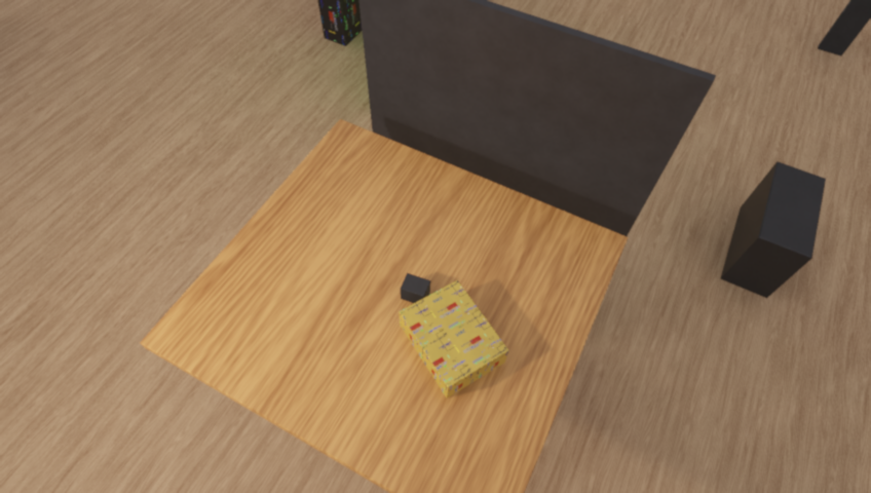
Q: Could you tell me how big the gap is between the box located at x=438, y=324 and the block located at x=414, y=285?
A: 10 mm.
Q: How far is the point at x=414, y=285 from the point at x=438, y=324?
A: 105 mm.
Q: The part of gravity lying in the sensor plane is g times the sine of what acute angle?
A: 33 degrees.
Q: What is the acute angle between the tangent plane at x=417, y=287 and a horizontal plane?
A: 1 degree.
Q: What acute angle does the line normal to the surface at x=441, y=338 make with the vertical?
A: 0 degrees.
